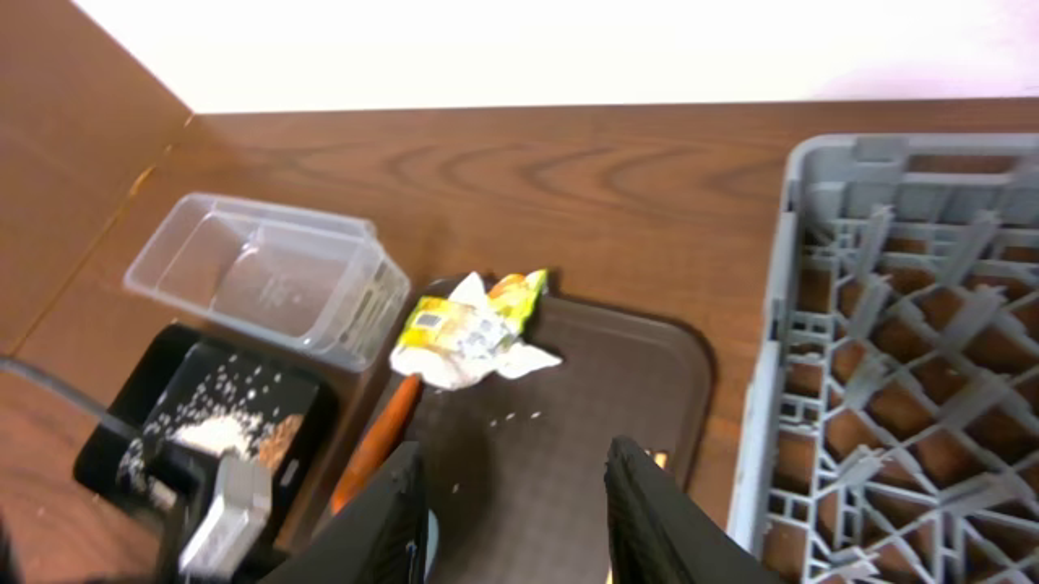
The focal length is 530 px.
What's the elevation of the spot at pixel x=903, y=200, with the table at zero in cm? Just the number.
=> 3.9
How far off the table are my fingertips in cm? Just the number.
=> 32.7
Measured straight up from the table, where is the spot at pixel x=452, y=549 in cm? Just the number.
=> 0.0
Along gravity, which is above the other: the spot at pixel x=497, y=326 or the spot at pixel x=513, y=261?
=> spot at pixel x=497, y=326
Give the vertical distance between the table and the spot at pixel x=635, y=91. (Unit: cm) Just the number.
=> 1.7
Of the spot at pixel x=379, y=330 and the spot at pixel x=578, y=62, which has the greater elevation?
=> spot at pixel x=578, y=62
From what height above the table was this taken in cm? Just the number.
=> 42.0
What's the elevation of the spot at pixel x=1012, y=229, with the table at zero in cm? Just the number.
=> 1.7
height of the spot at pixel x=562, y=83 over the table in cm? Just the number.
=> 3.1
